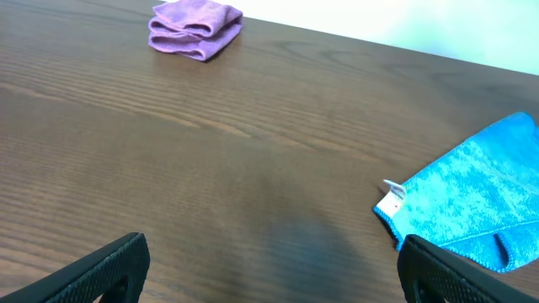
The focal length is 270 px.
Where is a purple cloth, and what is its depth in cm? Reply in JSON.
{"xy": [195, 25], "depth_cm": 40.3}
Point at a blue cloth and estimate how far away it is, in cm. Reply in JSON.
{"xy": [470, 209], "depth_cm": 28.9}
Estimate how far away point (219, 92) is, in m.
0.375
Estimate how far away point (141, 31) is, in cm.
46.0
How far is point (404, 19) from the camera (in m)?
0.546
